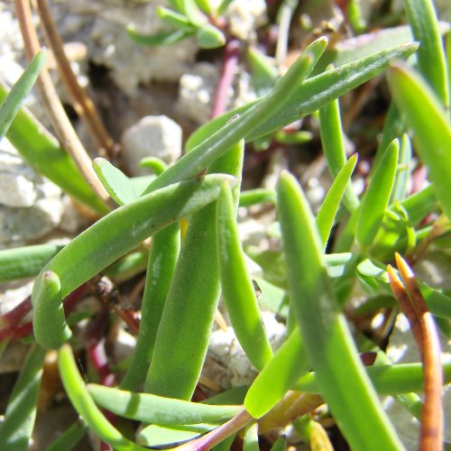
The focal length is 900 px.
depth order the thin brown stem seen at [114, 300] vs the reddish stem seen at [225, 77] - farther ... the reddish stem
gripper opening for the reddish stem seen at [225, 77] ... 0.2 cm
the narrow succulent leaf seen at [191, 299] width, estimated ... 0.5 cm
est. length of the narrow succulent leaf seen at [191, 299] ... 2.6 cm
